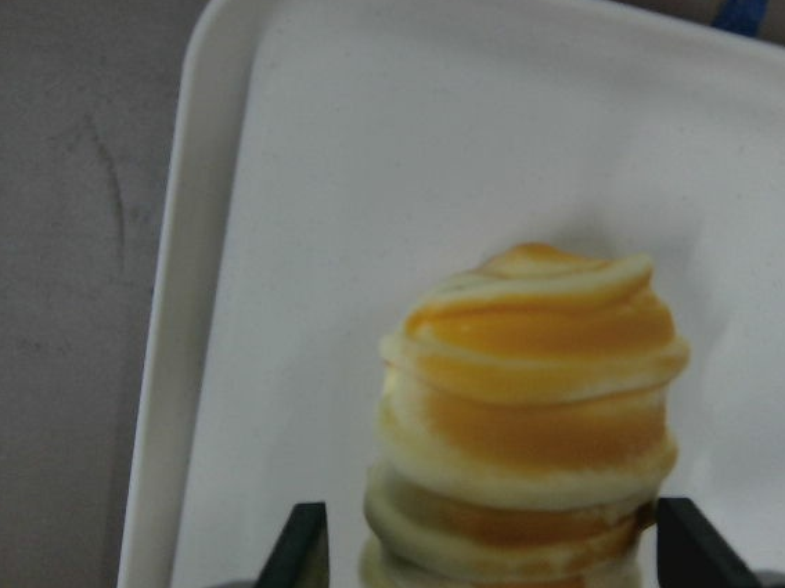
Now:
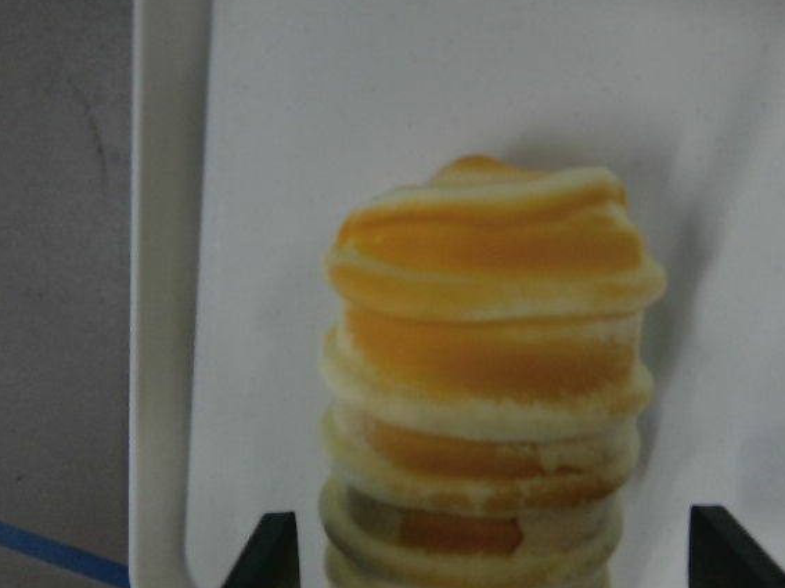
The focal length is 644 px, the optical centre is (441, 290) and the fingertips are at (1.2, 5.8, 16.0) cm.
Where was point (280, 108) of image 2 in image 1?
[311, 180]
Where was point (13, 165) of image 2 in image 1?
[24, 217]
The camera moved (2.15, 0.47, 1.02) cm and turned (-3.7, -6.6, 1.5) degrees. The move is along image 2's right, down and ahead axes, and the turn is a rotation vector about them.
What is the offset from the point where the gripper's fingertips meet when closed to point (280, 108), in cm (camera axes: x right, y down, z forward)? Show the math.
Same point in image 1: (311, 180)
Lens distortion: small
Corrected for the turn = (311, 180) rotated by (3.7, 6.6, -1.5) degrees = (382, 141)
Disparity in x = 382 - 280 = 102 px
Pixels from centre = 382 - 441 = -59 px
Depth = (focal length * move right - pixels from centre * move ahead) / disparity = (644 * 2.15 - (-59) * 1.02) / 102 = (1384.6 - (-60.18)) / 102 = 1444.78 / 102 = 14.2 cm
Right of the camera = (x - centre x) * depth / focal length = (280 - 441) * 14.2 / 644 = -3.5 cm
Down from the camera = (y - centre y) * depth / focal length = (108 - 290) * 14.2 / 644 = -4.0 cm
From the fingertips = (right, down, depth) - fingertips = (-3.5, -4.0, 14.2) - (1.2, 5.8, 16.0) = (-4.7, -9.8, -1.8) cm
Is that point where the fingertips would close? no
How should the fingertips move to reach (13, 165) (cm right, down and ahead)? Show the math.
Same point in image 1: (24, 217)
Lens distortion: small
Corrected for the turn = (24, 217) rotated by (3.7, 6.6, -1.5) degrees = (117, 190)
Disparity in x = 117 - 13 = 104 px
Pixels from centre = 117 - 441 = -324 px
Depth = (focal length * move right - pixels from centre * move ahead) / disparity = (644 * 2.15 - (-324) * 1.02) / 104 = (1384.6 - (-330.48)) / 104 = 1715.08 / 104 = 16.5 cm
Right of the camera = (x - centre x) * depth / focal length = (13 - 441) * 16.5 / 644 = -11.0 cm
Down from the camera = (y - centre y) * depth / focal length = (165 - 290) * 16.5 / 644 = -3.2 cm
From the fingertips = (right, down, depth) - fingertips = (-11.0, -3.2, 16.5) - (1.2, 5.8, 16.0) = (-12.2, -9.0, 0.5) cm
Is that point where the fingertips would close? no
